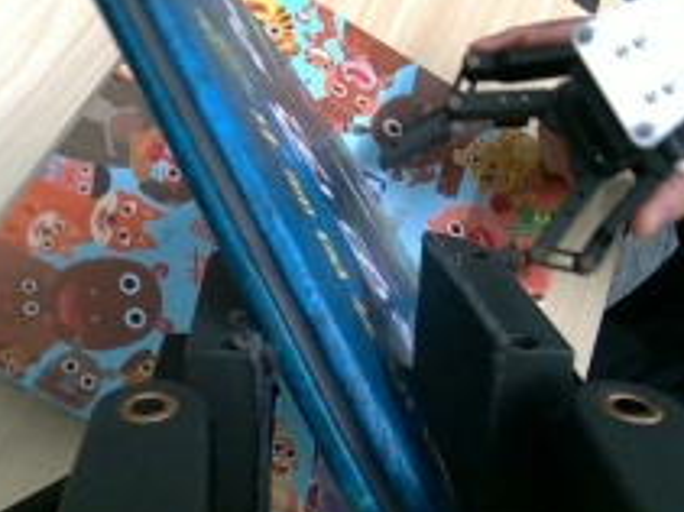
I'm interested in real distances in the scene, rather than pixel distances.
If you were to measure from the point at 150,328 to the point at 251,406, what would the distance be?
0.768 feet

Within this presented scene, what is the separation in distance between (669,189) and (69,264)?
271 millimetres

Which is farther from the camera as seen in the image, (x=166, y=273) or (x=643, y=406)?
(x=166, y=273)

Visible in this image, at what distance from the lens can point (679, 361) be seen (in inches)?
22.11

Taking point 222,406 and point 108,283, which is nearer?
point 222,406

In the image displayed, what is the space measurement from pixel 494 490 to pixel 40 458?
270 millimetres

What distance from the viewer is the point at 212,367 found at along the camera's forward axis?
0.254 feet

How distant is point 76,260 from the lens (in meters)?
0.299

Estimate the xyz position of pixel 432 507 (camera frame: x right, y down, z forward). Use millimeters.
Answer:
(10, 28, 79)

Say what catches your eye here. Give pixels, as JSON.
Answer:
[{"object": "blue book", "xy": [312, 212]}]

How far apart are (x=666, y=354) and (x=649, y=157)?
0.990ft

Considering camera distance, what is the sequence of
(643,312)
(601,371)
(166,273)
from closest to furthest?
1. (166,273)
2. (601,371)
3. (643,312)

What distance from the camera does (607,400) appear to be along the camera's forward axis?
74mm

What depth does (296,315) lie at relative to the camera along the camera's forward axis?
0.079 metres

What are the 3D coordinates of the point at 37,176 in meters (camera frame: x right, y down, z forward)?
(-0.137, -0.036, 0.305)

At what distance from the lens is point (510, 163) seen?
42.0 cm

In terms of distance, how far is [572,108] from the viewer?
33.3 centimetres

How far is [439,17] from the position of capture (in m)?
0.487
